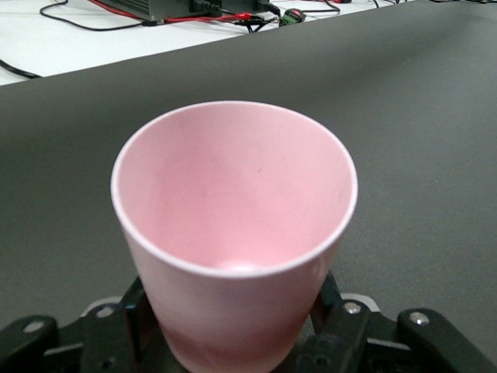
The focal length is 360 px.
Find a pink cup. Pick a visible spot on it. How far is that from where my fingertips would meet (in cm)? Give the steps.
Where the fingertips would meet: at (238, 290), depth: about 16.4 cm
Pink cup: at (236, 192), depth: about 14.4 cm
Ahead = object depth - fingertip depth = 14.4 - 16.4 = -2.0 cm
Right of the fingertips: about 0.0 cm
Down from the fingertips: about -4.7 cm
Distance = sqrt(ahead^2 + right^2 + down^2) = sqrt((-2.0)^2 + 0.0^2 + (-4.7)^2) = 5.1 cm
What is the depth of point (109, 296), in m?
0.159
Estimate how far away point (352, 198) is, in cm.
10.1
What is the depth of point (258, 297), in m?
0.082
